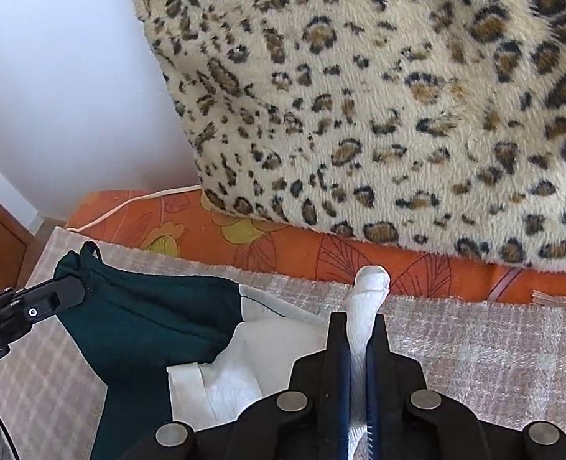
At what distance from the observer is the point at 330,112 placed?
9.05 inches

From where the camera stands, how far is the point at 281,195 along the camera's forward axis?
0.29 meters

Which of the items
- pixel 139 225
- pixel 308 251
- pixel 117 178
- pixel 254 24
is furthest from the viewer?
pixel 117 178

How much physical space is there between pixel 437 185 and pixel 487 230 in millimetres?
40

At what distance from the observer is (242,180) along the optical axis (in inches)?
12.12

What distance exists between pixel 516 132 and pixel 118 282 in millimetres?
245

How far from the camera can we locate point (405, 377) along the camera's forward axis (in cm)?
8.6

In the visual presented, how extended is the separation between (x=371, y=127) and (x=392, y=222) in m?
0.06

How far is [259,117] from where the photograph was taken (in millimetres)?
263

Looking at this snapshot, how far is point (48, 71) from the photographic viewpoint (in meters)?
0.49

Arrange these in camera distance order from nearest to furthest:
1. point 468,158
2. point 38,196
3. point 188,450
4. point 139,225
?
1. point 188,450
2. point 468,158
3. point 139,225
4. point 38,196

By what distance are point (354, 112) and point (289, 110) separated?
4.6 centimetres

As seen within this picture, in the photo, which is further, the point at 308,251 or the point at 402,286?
the point at 308,251

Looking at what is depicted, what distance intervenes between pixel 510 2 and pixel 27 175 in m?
1.35

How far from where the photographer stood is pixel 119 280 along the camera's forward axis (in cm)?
22.8

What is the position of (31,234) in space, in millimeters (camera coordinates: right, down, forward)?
(-1185, 24, 1520)

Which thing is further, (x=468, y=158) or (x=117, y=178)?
(x=117, y=178)

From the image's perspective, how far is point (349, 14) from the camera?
0.601 ft

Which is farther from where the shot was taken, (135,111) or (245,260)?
(135,111)

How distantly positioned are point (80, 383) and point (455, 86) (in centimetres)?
38.8

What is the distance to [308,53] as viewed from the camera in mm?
213

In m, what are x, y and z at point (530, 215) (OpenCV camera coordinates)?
(0.134, -0.008, 0.179)

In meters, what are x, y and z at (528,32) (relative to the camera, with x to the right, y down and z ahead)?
(0.106, -0.090, 0.130)
